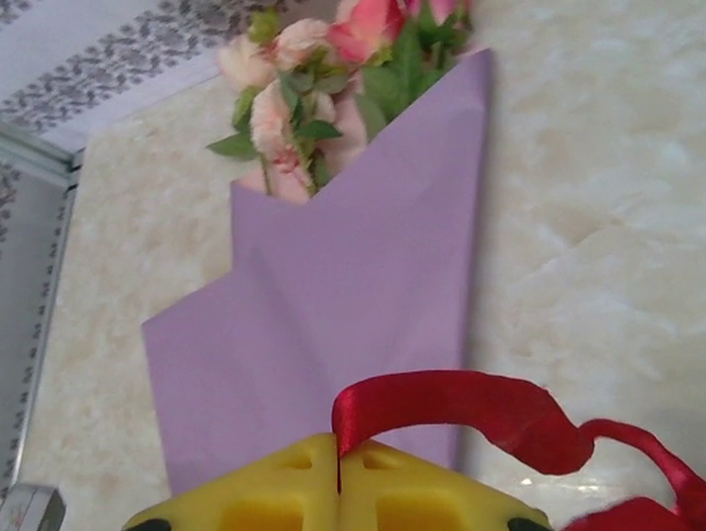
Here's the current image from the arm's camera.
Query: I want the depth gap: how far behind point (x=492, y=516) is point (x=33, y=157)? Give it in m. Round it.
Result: About 0.66 m.
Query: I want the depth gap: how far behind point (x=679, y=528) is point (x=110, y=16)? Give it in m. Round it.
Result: About 0.25 m.
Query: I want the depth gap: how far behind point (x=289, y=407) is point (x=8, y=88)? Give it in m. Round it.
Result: About 0.20 m.
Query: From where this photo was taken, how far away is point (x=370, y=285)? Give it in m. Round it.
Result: About 0.40 m.
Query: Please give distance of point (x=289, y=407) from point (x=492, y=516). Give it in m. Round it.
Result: Approximately 0.37 m.
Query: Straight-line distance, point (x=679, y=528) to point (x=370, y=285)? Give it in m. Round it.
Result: ~0.23 m
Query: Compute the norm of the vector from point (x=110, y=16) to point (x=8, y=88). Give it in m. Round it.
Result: Around 0.21 m, point to point.
